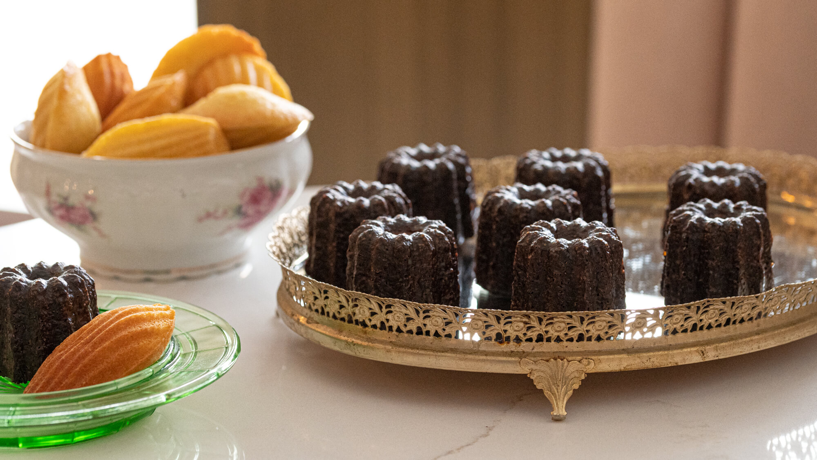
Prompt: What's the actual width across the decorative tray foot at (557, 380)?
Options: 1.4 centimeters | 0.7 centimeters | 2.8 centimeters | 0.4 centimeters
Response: 2.8 centimeters

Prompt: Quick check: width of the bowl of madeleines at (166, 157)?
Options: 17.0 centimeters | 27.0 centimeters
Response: 17.0 centimeters

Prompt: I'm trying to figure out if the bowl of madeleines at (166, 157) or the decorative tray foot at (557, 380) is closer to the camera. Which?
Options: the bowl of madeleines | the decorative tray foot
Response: the decorative tray foot

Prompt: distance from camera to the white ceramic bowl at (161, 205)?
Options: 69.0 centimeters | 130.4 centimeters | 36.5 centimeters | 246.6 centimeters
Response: 69.0 centimeters

